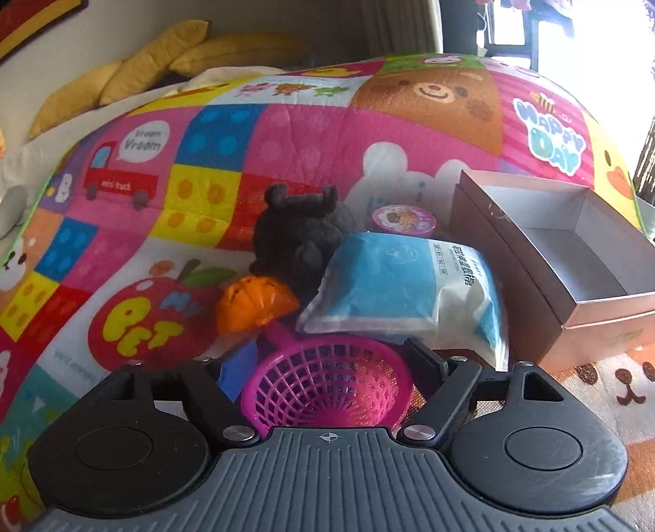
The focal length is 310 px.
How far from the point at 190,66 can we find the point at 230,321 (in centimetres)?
84.5

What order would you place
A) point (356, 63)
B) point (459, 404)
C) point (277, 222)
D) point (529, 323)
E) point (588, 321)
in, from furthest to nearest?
1. point (356, 63)
2. point (277, 222)
3. point (529, 323)
4. point (588, 321)
5. point (459, 404)

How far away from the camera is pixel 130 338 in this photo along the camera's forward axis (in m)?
0.194

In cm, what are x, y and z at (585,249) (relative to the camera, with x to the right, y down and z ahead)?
(30.6, -2.4, 27.1)

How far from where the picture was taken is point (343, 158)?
0.304 meters

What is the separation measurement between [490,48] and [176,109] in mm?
3036

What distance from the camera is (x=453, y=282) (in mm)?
149

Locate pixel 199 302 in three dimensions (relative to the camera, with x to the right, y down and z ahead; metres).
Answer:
(-0.104, 0.026, 0.230)

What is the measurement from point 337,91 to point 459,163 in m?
0.172

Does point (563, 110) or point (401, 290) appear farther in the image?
point (563, 110)

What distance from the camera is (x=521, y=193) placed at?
0.281 metres

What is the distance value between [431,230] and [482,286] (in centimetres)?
9.5

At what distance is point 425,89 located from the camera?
12.33 inches

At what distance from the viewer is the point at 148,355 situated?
0.183 metres

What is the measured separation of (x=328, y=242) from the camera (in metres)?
0.199

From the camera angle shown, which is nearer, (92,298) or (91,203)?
(92,298)

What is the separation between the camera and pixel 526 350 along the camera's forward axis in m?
0.163

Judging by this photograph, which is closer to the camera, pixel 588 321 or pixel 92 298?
pixel 588 321

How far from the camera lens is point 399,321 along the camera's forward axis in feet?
0.467

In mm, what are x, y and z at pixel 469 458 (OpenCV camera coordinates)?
(29, 39, 50)

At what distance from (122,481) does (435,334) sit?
5.59 inches

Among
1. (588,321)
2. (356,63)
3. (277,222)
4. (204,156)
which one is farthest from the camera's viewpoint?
(356,63)

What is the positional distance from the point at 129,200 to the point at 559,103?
0.645m
